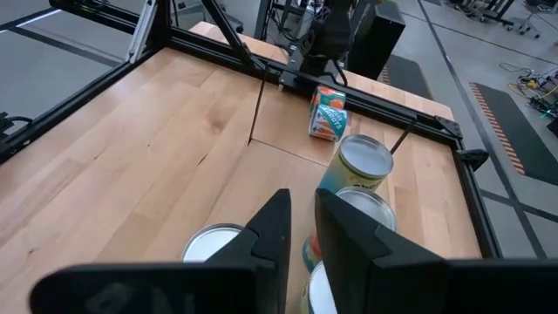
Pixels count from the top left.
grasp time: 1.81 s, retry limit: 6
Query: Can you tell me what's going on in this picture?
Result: A black gripper hovers over a wooden table holding several cans and a small orange and teal item, with a black metal frame around the table's edges.
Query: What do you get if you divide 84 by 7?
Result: 84 divided by 7 is 12.
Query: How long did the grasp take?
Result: The grasp took 1.81 s.
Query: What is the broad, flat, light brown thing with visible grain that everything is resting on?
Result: It is a wooden tabletop.
Query: Let me know the depth of the point at 14,250. Answer in millimeters.
Result: 305
Query: How far does the camera sit from the standing cans near 364,161? Answer in millimeters.
Result: 331
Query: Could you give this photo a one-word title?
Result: Workbench
